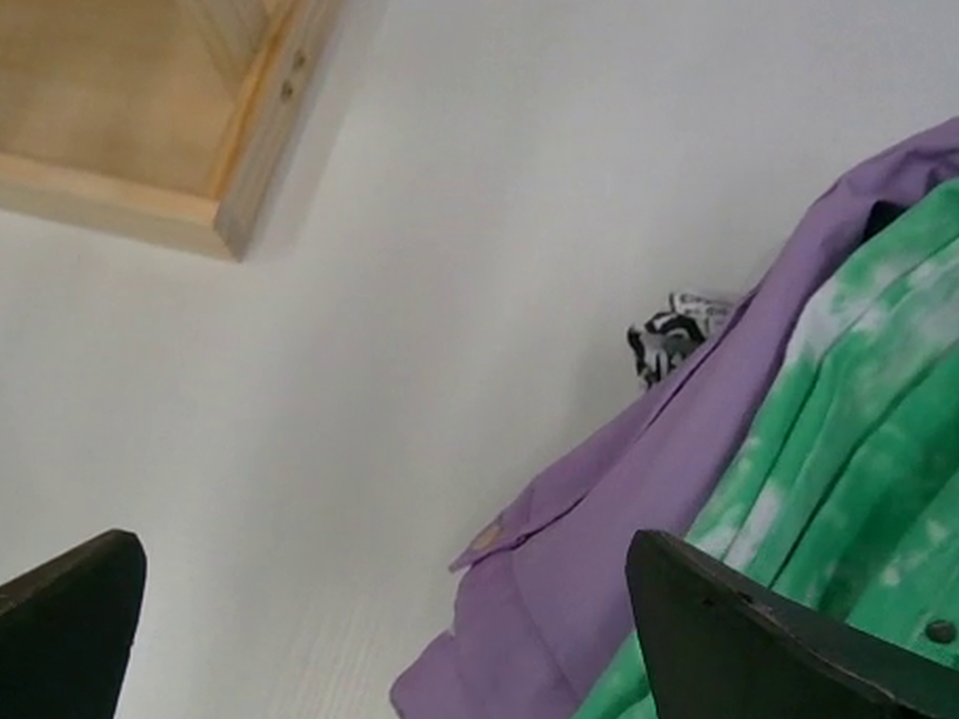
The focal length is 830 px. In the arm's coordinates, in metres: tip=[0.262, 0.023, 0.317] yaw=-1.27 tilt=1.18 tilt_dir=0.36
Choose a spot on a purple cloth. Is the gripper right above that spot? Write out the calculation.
Purple cloth: at (573, 631)
Going straight down, the gripper lands at: (449, 629)
Gap right in the image ≈ 0.046 m
Gap up in the image ≈ -0.004 m
Image right, in the arm's axes = (cos(yaw), sin(yaw)) = (cos(-1.27), sin(-1.27)) = (0.296, -0.955)
Image up, in the arm's axes = (-sin(yaw), cos(yaw)) = (0.955, 0.296)
Move = gap right * image right + gap up * image up = 0.046 * (0.296, -0.955) + (-0.004) * (0.955, 0.296) = (0.010, -0.045) m
Target = tip + move = (0.262, 0.023) + (0.010, -0.045) = (0.272, -0.022) m
Distance to move = sqrt(0.010^2 + (-0.045)^2) = 0.046 m
Lined up (within 0.02 m)? 0.046 >= 0.02, so no
